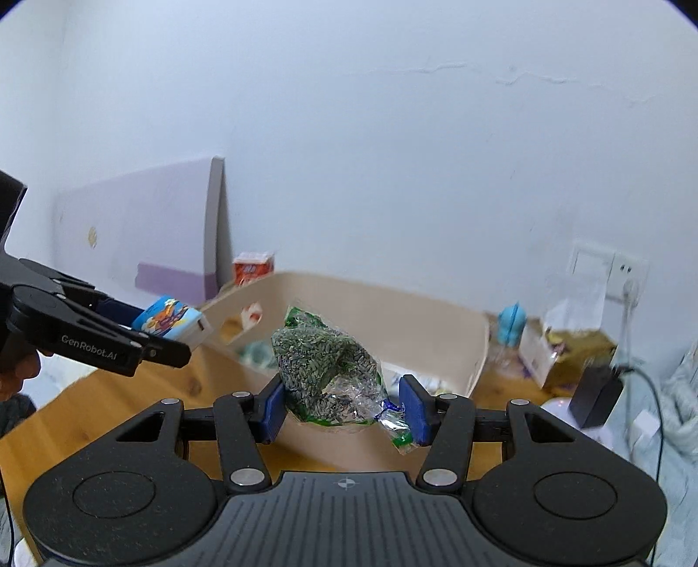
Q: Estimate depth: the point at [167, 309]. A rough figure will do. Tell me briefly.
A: Looks like 0.23 m.
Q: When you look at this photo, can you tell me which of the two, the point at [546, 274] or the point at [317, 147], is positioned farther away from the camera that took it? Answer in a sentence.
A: It would be the point at [317, 147].
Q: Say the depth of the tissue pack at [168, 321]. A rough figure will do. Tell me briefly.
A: Roughly 0.22 m from the viewpoint.
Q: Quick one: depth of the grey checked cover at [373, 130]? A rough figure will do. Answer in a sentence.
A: This photo doesn't show any grey checked cover.
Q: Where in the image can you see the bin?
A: [435, 331]
